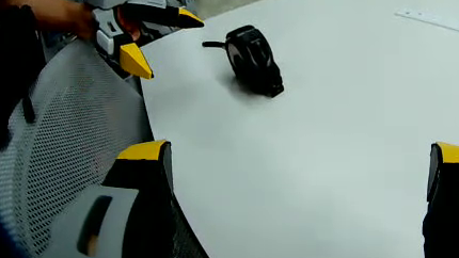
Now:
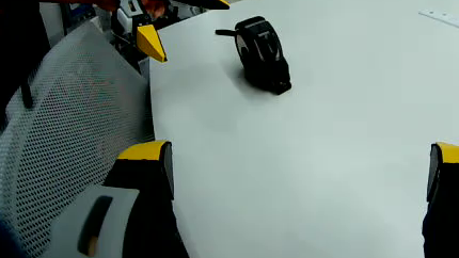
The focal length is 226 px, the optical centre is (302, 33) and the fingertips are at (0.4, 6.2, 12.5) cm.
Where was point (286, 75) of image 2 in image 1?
[278, 79]
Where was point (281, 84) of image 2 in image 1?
[274, 87]
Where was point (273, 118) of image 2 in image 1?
[269, 123]
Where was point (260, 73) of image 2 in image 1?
[254, 78]
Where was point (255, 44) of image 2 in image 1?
[248, 50]
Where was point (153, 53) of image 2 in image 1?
[138, 71]
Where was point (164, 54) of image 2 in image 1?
[151, 71]
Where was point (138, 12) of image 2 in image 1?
[118, 32]
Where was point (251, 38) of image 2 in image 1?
[244, 46]
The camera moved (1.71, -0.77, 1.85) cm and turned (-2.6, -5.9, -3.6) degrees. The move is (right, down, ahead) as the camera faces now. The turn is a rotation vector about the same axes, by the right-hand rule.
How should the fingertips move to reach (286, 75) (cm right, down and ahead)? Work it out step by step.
Same point in image 1: (278, 79)
Lens distortion: small
Without the rotation = (278, 79) rotated by (2.6, 5.9, 3.6) degrees = (299, 67)
Shift in x = 299 − 286 = 13 px
Pixels from centre = 299 − 302 = -3 px
Depth = (focal length × move right − pixels from centre × move ahead) ÷ shift = (226 × 1.71 − (-3) × 1.85) ÷ 13 = (386.46 − (-5.55)) ÷ 13 = 392.01 ÷ 13 = 30.2 cm
Right of the camera ≈ -2.2 cm
Down from the camera ≈ 5.8 cm
Offset = (right, down, depth) − fingertips = (-2.2, 5.8, 30.2) − (0.4, 6.2, 12.5) = (-2.6, -0.4, 17.7) cm
Between the fingers? no
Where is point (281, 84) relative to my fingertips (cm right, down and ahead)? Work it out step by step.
Same point in image 1: (274, 87)
Lens distortion: small
Without the rotation = (274, 87) rotated by (2.6, 5.9, 3.6) degrees = (295, 75)
Shift in x = 295 − 281 = 14 px
Pixels from centre = 295 − 302 = -7 px
Depth = (focal length × move right − pixels from centre × move ahead) ÷ shift = (226 × 1.71 − (-7) × 1.85) ÷ 14 = (386.46 − (-12.95)) ÷ 14 = 399.41 ÷ 14 = 28.5 cm
Right of the camera ≈ -2.8 cm
Down from the camera ≈ 6.7 cm
Offset = (right, down, depth) − fingertips = (-2.8, 6.7, 28.5) − (0.4, 6.2, 12.5) = (-3.2, 0.5, 16.0) cm
Between the fingers? no
